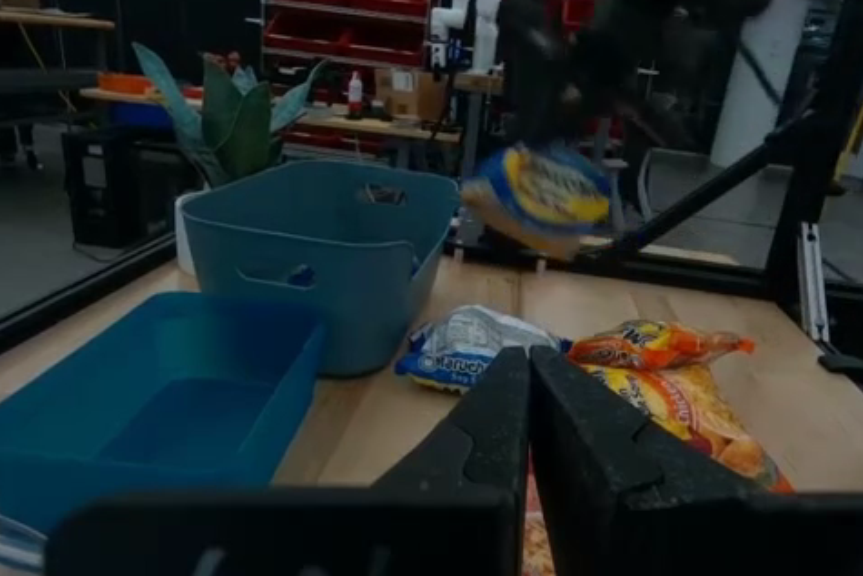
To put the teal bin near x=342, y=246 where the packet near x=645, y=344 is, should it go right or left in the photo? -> Right.
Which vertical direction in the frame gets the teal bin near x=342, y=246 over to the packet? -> Down.
